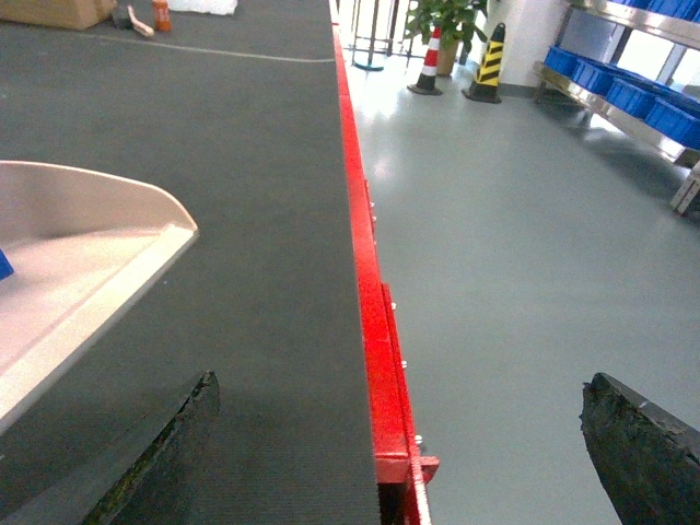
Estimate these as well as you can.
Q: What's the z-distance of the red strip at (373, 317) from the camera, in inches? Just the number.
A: 19.1
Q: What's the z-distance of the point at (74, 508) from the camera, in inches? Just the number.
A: 2.4
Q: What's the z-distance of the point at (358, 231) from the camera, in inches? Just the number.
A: 24.8
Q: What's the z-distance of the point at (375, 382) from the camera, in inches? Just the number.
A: 16.4
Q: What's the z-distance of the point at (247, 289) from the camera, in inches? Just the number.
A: 19.7
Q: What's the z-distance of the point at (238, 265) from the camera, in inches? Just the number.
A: 21.1
